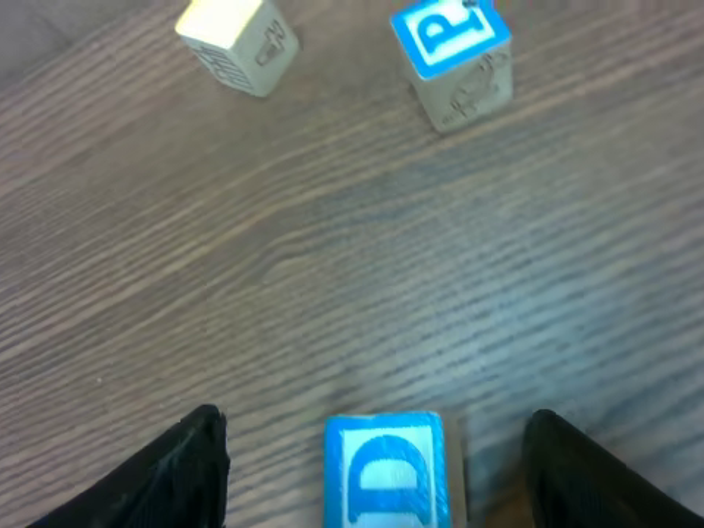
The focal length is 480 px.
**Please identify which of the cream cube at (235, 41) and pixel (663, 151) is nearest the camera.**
pixel (663, 151)

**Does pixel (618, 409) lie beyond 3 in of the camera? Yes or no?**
yes

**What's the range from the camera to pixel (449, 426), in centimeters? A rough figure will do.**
14 cm

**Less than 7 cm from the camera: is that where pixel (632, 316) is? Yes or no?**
no

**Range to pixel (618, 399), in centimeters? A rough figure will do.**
13 cm

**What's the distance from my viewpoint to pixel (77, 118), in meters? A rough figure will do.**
0.24 m

